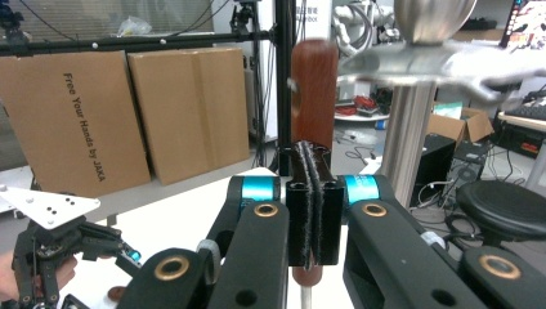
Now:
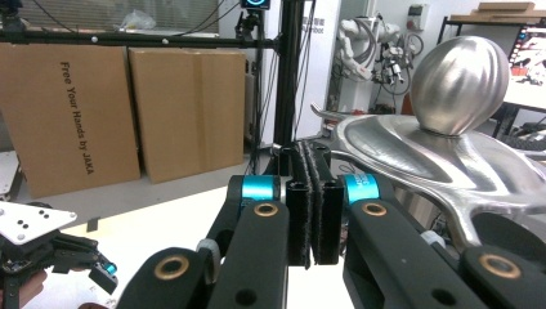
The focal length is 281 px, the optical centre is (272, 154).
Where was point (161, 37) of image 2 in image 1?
[158, 38]
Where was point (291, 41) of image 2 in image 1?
[286, 31]
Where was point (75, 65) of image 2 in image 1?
[77, 75]
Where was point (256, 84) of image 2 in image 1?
[256, 78]
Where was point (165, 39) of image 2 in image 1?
[162, 39]
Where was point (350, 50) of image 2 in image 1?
[346, 36]
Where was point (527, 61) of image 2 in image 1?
[525, 26]
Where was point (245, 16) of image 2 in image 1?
[238, 9]
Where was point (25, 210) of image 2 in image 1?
[52, 198]
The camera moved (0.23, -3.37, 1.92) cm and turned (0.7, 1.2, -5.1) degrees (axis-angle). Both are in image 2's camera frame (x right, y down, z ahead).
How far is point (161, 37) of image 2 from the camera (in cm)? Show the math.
In image 1: (158, 38)
Lens distortion: small
With the camera's turn undone = (158, 38) rotated by (-0.7, -1.2, 5.1) degrees = (162, 31)
Parallax in y = 31 − 37 = -6 px, too small to triangulate
Estimated depth ≈ 114.0 cm
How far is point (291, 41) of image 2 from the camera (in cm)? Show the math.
In image 1: (286, 31)
Lens distortion: small
With the camera's turn undone = (286, 31) rotated by (-0.7, -1.2, 5.1) degrees = (291, 37)
Parallax in y = 37 − 41 = -4 px, too small to triangulate
Estimated depth ≈ 139.7 cm
